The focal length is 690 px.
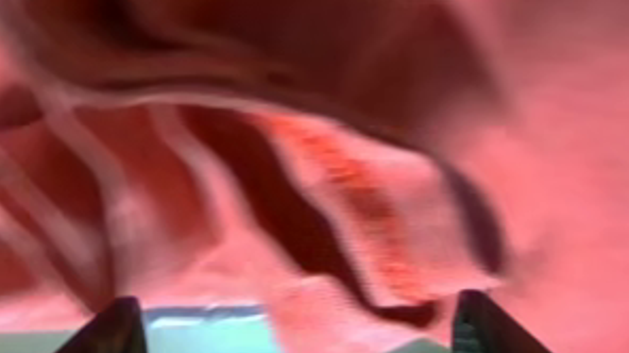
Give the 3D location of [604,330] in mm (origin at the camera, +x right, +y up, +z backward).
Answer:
(88, -46, -218)

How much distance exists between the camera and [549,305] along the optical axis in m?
0.209

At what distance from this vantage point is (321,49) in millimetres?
140

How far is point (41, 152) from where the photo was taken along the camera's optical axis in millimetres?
152

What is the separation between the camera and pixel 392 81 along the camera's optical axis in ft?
0.473

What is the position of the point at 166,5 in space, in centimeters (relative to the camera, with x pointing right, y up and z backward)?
(-2.9, 3.3, -13.1)

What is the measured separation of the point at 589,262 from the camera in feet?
0.647

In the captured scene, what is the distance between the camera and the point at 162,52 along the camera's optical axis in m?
0.134

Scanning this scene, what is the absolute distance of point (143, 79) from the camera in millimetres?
131

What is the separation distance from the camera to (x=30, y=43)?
0.126 m

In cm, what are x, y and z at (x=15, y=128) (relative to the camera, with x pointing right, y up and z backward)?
(-6.6, 1.1, -14.9)

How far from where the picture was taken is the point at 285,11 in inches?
5.36
